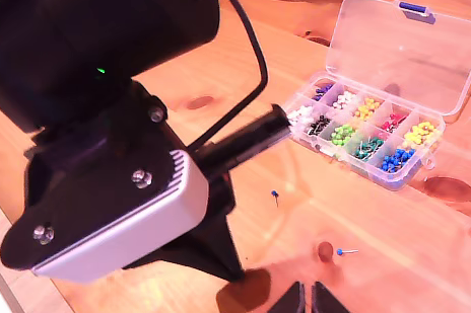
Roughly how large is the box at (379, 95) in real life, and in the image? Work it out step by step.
True size ~ 13.2 cm
Edge pixels: (345, 162), (425, 7)
Size in pixels = sqrt((425 - 345)**2 + (162 - 7)**2) = 174 px
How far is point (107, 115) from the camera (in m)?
0.189
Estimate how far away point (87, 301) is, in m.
0.354
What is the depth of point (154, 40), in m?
0.174
